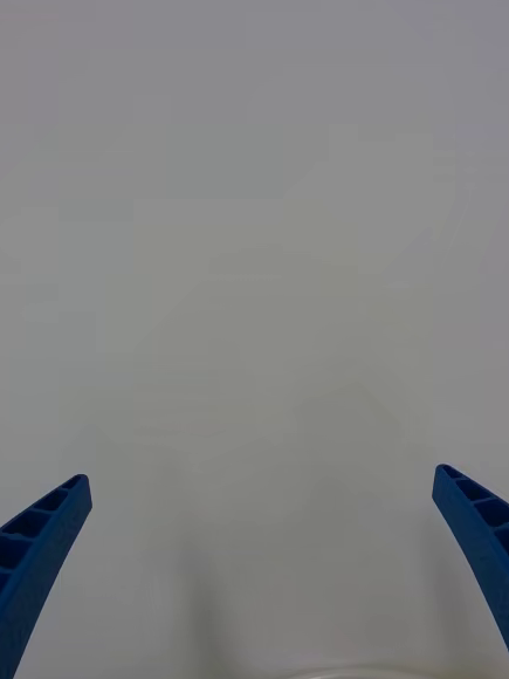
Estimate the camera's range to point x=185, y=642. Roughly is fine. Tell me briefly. It's about 21 cm away.
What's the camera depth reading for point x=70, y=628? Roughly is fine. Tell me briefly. Maybe 22 cm.
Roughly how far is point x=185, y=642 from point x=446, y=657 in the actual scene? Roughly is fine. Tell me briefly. Just about 12 cm.
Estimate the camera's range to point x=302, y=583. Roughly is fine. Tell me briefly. I'd say 20 cm.
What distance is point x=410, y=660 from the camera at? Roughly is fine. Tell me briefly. I'd say 20 cm.
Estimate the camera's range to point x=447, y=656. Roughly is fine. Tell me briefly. It's about 20 cm away.
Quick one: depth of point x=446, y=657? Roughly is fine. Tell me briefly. Its depth is about 20 cm.
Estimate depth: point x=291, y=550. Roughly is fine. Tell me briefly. Estimated at 21 cm.
